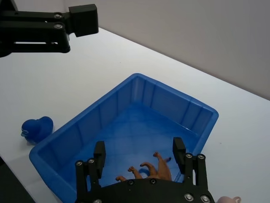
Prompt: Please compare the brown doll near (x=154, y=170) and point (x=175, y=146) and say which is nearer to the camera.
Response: Point (x=175, y=146).

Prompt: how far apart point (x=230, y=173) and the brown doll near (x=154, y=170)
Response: 14.1 centimeters.

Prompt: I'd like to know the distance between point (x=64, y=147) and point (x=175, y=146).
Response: 18.0 centimeters.

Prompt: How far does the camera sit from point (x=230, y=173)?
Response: 29.2 centimeters.

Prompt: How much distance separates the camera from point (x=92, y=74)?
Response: 46.7 centimeters.

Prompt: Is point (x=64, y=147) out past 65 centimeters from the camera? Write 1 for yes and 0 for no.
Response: 0

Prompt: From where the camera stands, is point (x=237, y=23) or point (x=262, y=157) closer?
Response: Point (x=262, y=157).

